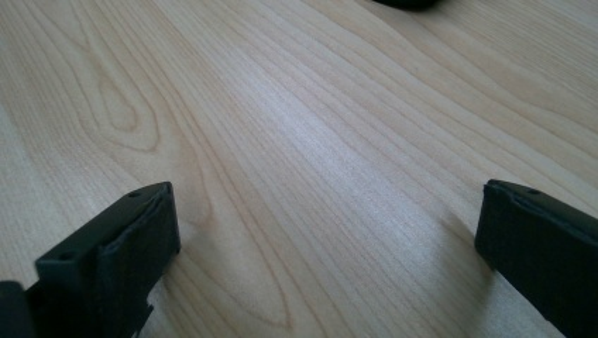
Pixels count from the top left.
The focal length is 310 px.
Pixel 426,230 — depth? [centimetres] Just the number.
10.0
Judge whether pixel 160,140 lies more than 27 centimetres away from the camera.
no
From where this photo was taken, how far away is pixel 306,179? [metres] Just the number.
0.108
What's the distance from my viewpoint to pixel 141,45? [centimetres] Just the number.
13.7
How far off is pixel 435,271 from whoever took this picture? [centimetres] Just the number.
9.5
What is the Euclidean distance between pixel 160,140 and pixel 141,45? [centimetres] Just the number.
5.3
